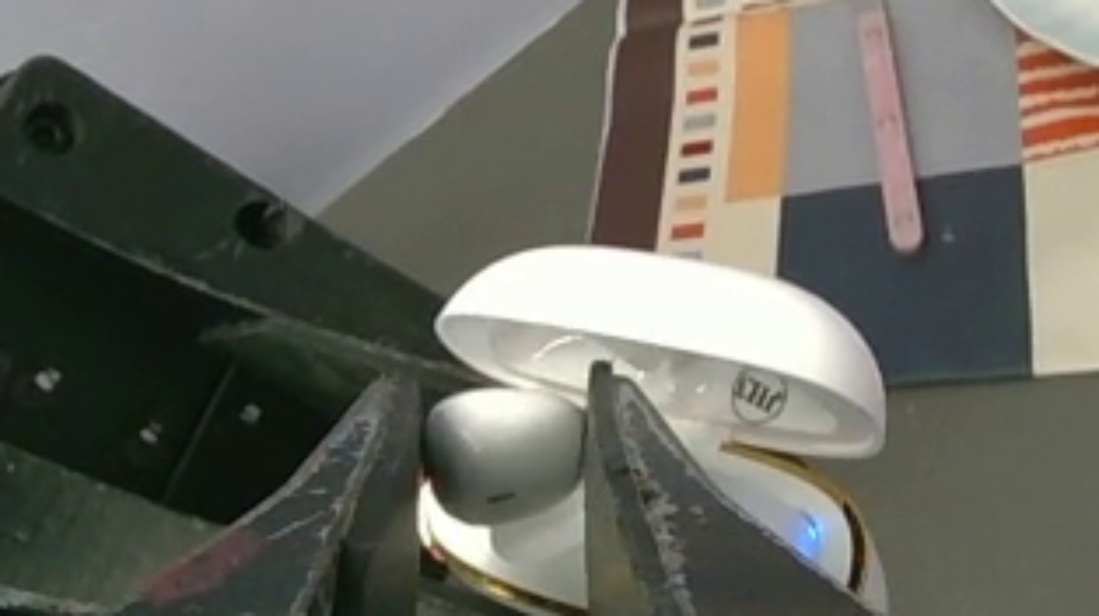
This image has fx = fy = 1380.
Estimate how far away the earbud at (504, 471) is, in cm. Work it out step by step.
True size ~ 1.5 cm
Edges: (504, 390), (504, 523)
Size in the image = 523 - 390 = 133 px
Depth = focal length * true size / size in the image = 1380 * 1.5 / 133 = 15.6 cm
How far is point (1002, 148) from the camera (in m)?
0.505
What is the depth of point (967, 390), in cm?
46.0
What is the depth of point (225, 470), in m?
0.207
